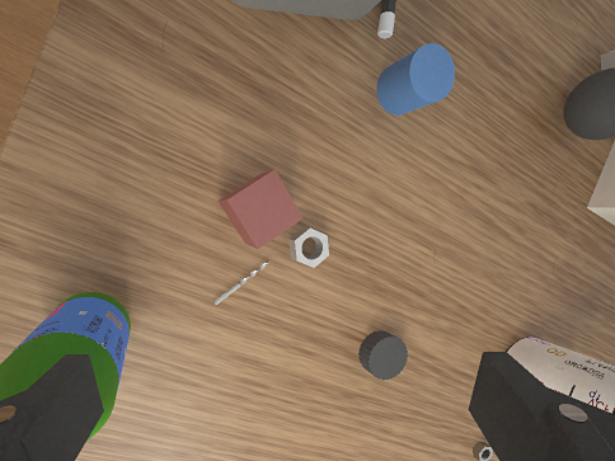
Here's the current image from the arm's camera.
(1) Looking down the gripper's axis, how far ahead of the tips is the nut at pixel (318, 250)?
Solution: Approximately 183 millimetres.
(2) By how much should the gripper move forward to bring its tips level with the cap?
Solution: Approximately 169 millimetres.
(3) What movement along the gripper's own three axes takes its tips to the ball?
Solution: Right 258 millimetres / up 68 millimetres / forward 247 millimetres.
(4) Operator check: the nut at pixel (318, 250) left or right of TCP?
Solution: Right.
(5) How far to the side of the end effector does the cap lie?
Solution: Right 81 millimetres.
